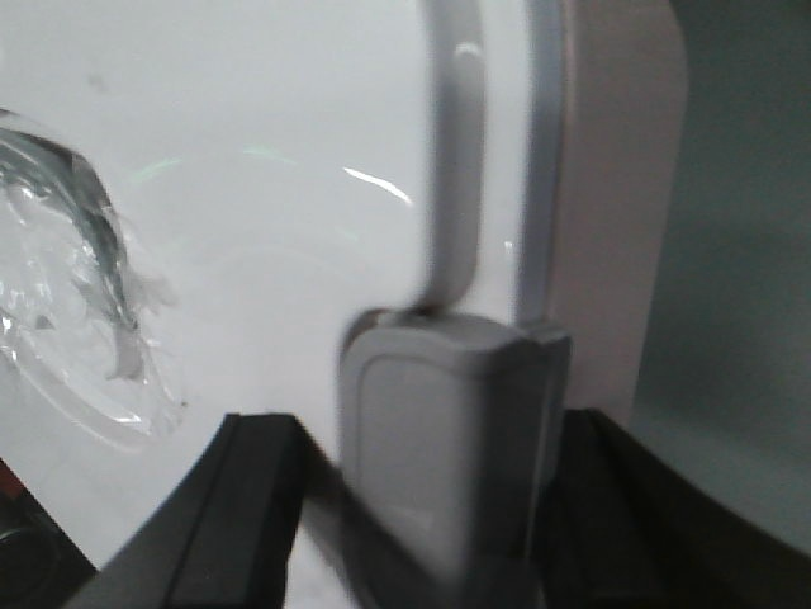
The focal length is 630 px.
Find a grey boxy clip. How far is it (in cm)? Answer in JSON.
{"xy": [451, 399], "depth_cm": 8.5}
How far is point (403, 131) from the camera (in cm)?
8.5
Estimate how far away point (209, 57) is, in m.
0.11
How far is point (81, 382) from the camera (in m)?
0.19
